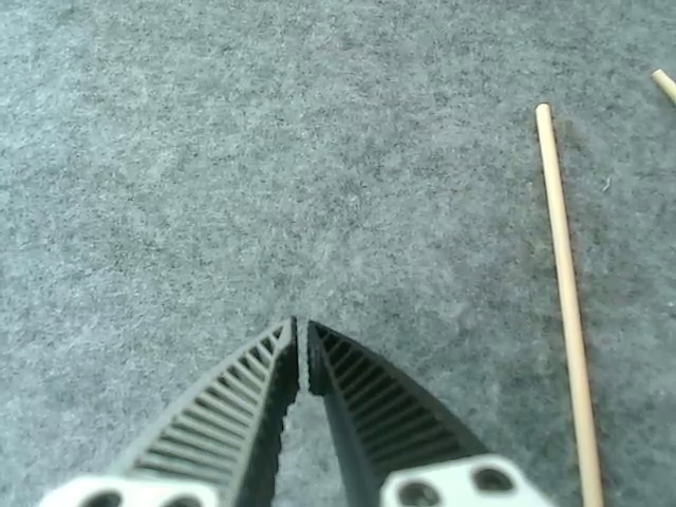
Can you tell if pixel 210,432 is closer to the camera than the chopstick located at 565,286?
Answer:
yep
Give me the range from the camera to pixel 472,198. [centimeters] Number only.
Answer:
18.8
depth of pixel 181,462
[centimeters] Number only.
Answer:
8.3
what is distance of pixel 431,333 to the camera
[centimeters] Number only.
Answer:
17.1
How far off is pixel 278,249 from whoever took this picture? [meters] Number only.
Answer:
0.184
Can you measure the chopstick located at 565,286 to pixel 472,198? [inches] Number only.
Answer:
1.9
